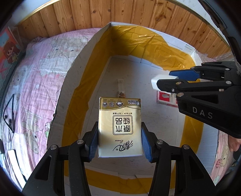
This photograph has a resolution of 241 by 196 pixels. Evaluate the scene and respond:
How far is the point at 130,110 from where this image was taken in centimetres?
10.8

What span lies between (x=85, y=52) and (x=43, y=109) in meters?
0.197

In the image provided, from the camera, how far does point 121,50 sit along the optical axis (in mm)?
233

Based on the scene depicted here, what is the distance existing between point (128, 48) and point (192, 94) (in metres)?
0.210

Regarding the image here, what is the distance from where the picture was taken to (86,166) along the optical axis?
0.145 metres

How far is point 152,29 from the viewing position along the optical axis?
0.153 meters

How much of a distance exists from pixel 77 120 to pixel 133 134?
0.097 m

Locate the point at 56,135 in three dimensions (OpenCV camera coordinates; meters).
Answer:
(-0.073, 0.042, 0.085)

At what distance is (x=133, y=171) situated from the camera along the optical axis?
0.155 metres

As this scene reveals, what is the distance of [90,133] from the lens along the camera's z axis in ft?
0.296

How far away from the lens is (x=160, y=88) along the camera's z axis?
0.132 m

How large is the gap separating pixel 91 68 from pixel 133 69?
132 millimetres

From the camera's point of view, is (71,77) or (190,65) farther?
(190,65)

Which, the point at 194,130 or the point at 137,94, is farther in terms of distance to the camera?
the point at 137,94

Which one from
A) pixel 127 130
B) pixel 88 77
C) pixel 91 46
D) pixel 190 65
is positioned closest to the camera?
pixel 127 130

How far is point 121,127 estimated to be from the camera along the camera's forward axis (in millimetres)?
100

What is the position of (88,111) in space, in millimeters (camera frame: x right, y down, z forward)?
(-64, 24, 184)
